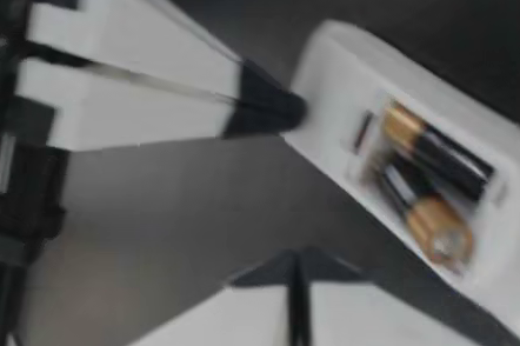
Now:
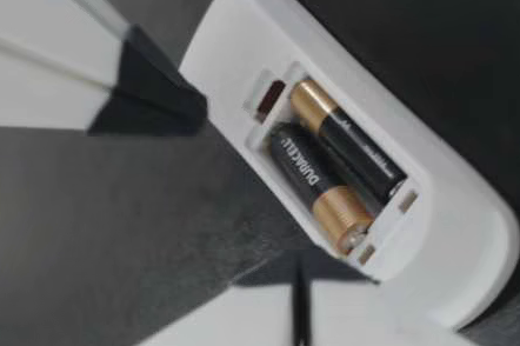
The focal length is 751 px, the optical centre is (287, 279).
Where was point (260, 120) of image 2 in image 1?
[356, 152]
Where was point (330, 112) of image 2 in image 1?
[417, 129]
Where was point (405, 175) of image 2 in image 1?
[494, 171]
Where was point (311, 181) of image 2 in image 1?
[405, 198]
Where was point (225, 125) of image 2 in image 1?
[325, 163]
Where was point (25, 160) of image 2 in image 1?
[171, 242]
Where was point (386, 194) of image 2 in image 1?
[480, 194]
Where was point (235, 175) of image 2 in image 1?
[349, 216]
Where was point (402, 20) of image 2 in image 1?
[481, 33]
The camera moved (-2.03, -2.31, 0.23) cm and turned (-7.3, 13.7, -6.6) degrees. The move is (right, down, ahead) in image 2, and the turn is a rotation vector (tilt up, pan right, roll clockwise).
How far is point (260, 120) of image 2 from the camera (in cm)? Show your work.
Match in image 1: (356, 152)
Lens distortion: small
Without the rotation = (356, 152) rotated by (7.3, -13.7, 6.6) degrees = (195, 48)
Shift in y = 48 − 120 = -72 px
Pixels from centre = 48 − 279 = -231 px
Depth = (focal length × move down − pixels from centre × move ahead) ÷ shift = (751 × (-2.31) − (-231) × 0.23) ÷ (-72) = (-1734.81 − (-53.13)) ÷ (-72) = -1681.68 ÷ (-72) = 23.4 cm
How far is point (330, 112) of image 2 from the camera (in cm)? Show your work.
Match in image 1: (417, 129)
Lens distortion: small
Without the rotation = (417, 129) rotated by (7.3, -13.7, 6.6) degrees = (260, 35)
Shift in y = 35 − 112 = -77 px
Pixels from centre = 35 − 279 = -244 px
Depth = (focal length × move down − pixels from centre × move ahead) ÷ shift = (751 × (-2.31) − (-244) × 0.23) ÷ (-77) = (-1734.81 − (-56.12)) ÷ (-77) = -1678.69 ÷ (-77) = 21.8 cm
